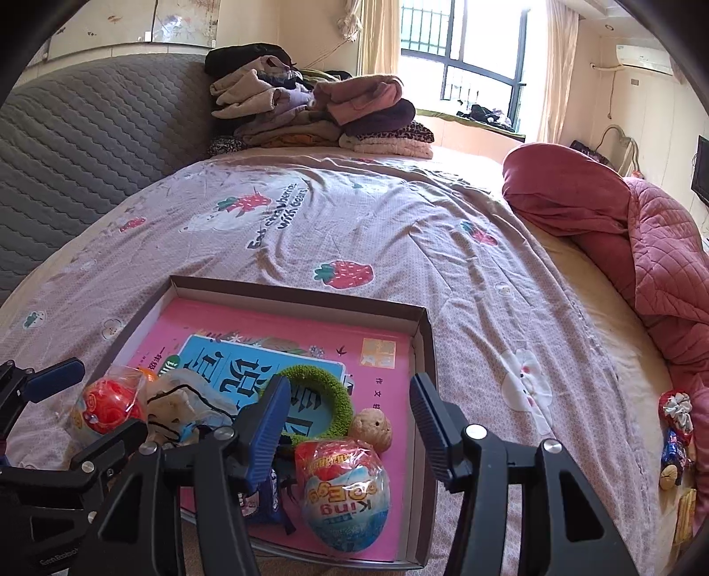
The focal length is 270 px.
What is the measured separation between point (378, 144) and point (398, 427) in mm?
1028

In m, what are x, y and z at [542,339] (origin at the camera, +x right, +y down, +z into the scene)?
(0.232, 0.035, 0.272)

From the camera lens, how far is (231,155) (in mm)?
851

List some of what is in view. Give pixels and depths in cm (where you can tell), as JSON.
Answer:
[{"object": "walnut", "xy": [372, 428], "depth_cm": 16.7}, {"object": "green fuzzy ring", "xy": [329, 399]}]

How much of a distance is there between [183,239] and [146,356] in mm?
238

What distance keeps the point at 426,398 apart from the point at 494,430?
15.0 cm

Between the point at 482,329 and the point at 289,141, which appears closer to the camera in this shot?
the point at 482,329

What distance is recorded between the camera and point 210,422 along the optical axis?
0.160 metres

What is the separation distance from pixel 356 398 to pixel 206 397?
118mm

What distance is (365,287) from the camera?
327mm

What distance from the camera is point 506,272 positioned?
36.7 centimetres

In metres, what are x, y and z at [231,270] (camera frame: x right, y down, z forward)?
(-0.158, -0.052, 0.333)

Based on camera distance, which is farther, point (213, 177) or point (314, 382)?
point (213, 177)

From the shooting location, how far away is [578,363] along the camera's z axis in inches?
9.40

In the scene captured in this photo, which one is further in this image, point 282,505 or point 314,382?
point 314,382

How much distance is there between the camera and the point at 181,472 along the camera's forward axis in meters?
0.060

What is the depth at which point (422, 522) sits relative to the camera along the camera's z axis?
127 mm

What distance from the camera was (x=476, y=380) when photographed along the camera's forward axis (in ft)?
0.770
